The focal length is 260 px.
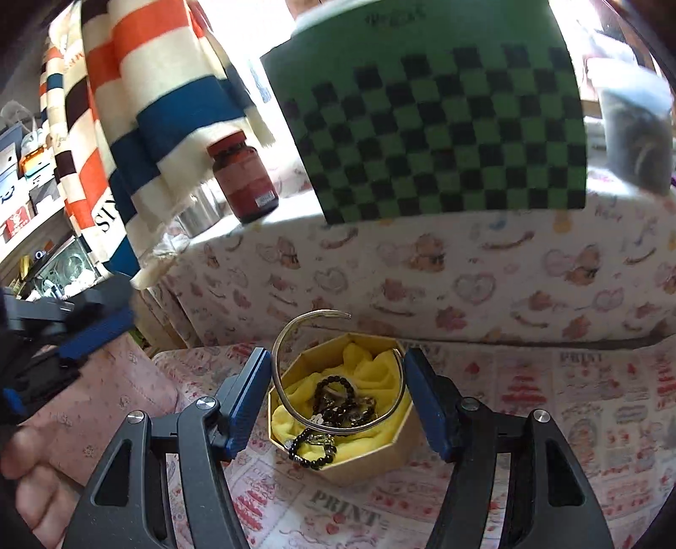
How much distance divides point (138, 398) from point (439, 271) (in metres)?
0.362

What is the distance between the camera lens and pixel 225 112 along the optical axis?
0.218 metres

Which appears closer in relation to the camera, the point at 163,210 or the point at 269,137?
the point at 163,210

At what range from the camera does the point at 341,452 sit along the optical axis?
0.147m

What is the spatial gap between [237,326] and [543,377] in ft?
1.387

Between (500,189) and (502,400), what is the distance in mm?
160

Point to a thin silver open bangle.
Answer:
(280, 337)

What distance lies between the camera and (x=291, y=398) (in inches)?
7.85

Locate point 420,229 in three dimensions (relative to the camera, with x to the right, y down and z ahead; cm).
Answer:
(5.9, -4.0, 17.8)

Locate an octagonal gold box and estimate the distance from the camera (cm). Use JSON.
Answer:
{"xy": [361, 460], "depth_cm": 13.2}

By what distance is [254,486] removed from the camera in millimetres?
159

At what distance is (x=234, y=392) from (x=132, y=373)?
27.6 cm

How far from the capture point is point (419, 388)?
0.300 feet

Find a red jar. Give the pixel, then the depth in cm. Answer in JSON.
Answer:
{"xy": [246, 179], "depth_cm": 25.0}

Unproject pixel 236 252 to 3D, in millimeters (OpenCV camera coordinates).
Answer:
(-117, -38, 284)

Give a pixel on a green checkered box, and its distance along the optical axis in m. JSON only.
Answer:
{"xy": [443, 123], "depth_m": 0.106}

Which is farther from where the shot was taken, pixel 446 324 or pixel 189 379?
pixel 189 379

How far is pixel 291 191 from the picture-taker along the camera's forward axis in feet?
1.060

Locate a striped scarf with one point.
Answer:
[139, 105]

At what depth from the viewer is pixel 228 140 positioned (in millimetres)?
230

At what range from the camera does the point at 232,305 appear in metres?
0.368

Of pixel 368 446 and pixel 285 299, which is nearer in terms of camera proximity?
pixel 368 446
